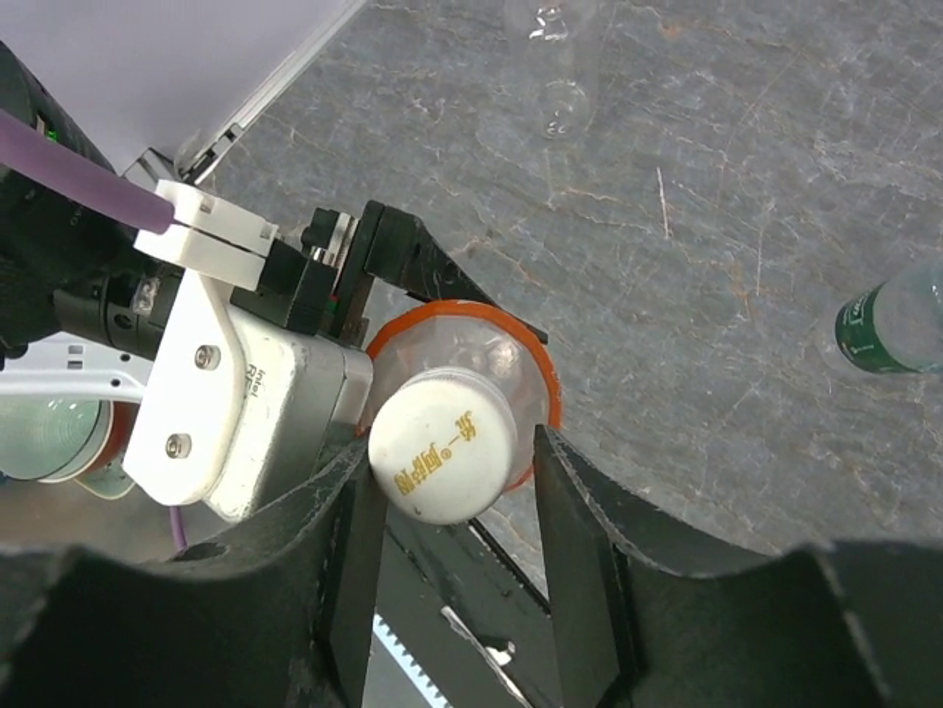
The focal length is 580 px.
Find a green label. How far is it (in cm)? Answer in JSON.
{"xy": [859, 342], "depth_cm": 38.5}
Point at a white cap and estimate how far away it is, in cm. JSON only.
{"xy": [444, 435], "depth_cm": 11.7}
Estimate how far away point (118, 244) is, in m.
0.182
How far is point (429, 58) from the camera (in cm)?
58.2
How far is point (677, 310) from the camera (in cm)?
49.6
